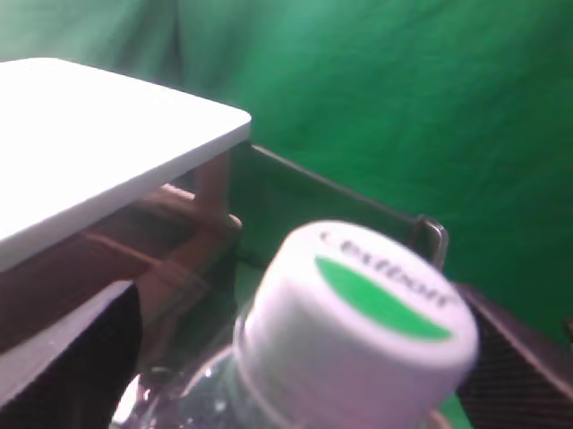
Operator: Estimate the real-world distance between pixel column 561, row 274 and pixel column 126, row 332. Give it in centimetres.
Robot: roughly 49 centimeters
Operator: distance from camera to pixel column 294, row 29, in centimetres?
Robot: roughly 51 centimeters
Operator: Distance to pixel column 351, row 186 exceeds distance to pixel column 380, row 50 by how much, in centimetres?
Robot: roughly 8 centimeters
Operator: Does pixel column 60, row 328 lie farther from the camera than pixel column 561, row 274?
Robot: no
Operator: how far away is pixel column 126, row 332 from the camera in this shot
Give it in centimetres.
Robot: roughly 11 centimeters
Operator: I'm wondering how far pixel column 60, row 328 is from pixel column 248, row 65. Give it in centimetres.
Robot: roughly 52 centimeters
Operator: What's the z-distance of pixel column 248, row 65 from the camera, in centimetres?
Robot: roughly 57 centimeters
